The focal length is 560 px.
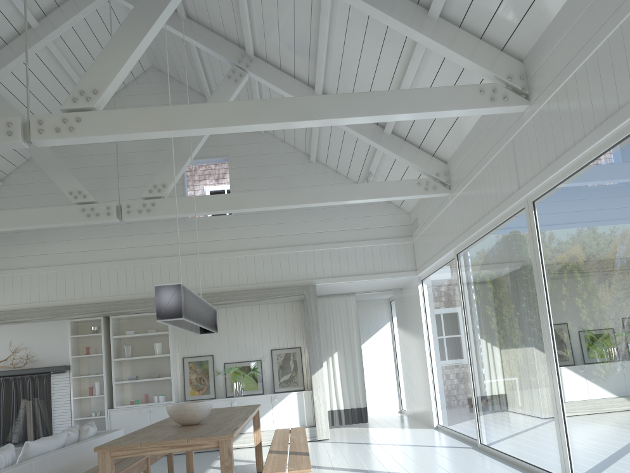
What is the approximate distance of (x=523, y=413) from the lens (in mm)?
5120

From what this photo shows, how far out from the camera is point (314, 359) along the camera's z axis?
28.1 ft

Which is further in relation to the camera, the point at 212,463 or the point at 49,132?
the point at 212,463

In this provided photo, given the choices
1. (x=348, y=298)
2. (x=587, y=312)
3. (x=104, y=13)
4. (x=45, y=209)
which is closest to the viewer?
(x=587, y=312)

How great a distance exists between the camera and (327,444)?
25.8 feet

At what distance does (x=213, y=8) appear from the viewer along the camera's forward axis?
22.4ft

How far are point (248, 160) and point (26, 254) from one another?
3.83 metres

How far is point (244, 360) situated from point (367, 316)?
377cm

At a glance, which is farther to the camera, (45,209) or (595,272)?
(45,209)

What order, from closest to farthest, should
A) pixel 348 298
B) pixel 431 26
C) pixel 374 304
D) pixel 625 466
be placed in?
pixel 625 466, pixel 431 26, pixel 348 298, pixel 374 304

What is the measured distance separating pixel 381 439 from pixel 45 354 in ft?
17.6

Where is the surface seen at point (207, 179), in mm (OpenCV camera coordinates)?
(-2432, -1285, 12850)

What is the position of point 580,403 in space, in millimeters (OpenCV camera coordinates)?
(1991, 1249, 4087)

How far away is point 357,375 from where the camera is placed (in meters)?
9.87

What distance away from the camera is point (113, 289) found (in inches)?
346

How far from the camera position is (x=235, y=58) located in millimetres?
7212

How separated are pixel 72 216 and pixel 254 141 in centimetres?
357

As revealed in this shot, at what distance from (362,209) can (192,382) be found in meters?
3.93

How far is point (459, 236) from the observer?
668cm

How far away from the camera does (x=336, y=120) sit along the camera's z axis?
15.1ft

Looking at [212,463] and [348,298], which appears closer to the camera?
[212,463]

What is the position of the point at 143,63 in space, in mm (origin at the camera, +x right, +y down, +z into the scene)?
(-2794, -2795, 9449)

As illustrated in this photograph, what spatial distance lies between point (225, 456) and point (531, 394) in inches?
115
